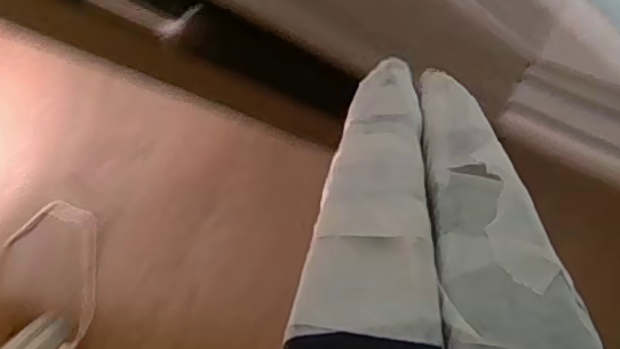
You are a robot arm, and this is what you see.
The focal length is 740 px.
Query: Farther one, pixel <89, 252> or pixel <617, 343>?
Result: pixel <89, 252>
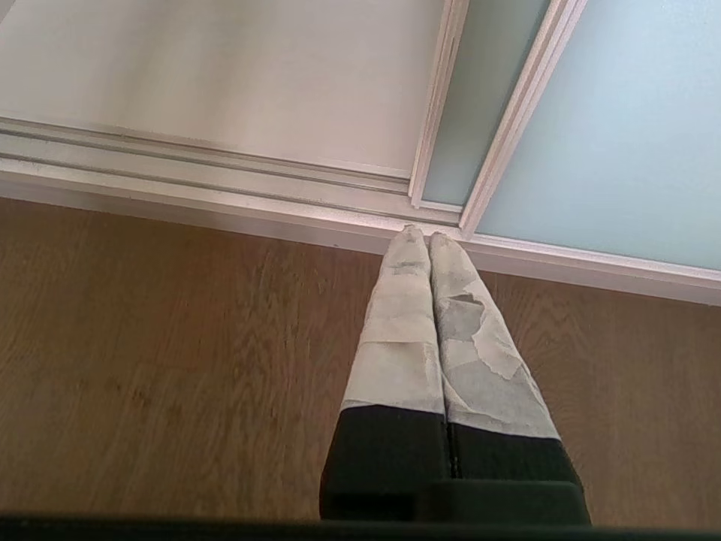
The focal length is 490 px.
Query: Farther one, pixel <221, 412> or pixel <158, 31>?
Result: pixel <158, 31>
